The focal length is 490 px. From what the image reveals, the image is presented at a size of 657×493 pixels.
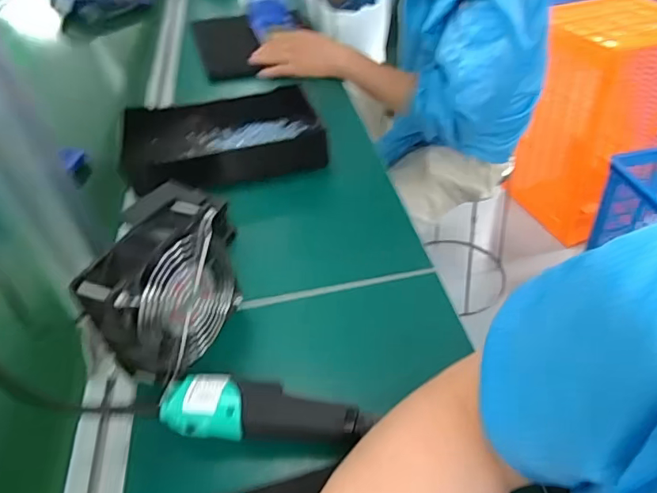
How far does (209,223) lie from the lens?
17.05 inches

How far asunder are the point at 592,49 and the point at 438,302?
1.312m

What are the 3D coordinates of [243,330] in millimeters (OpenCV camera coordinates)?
(-81, 83, 489)

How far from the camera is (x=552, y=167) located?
170.7 cm

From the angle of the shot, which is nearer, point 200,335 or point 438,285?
point 200,335

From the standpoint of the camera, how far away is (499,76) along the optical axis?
0.800 meters

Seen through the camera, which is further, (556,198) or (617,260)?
(556,198)

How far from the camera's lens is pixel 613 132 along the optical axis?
1.584m

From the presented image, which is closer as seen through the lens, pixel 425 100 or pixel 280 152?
pixel 280 152

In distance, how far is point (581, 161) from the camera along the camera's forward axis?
167.6 centimetres

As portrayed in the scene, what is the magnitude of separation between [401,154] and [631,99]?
38.76 inches

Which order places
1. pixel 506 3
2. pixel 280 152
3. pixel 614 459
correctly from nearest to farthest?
1. pixel 614 459
2. pixel 280 152
3. pixel 506 3

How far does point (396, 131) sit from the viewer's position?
3.397 ft

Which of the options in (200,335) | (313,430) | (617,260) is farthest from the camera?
(200,335)

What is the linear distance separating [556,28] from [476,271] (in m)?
0.740

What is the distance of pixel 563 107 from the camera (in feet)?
5.134

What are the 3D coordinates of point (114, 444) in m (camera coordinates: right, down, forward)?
(-0.165, 0.155, 0.395)

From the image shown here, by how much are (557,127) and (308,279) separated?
1382mm

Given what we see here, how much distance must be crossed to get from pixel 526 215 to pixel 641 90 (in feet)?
1.734

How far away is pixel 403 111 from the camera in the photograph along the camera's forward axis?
0.922 meters

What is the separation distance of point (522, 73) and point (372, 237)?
53.5 cm

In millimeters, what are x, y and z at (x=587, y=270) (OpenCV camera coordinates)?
(141, 13, 252)

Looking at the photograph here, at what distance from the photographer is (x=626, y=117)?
5.086 feet
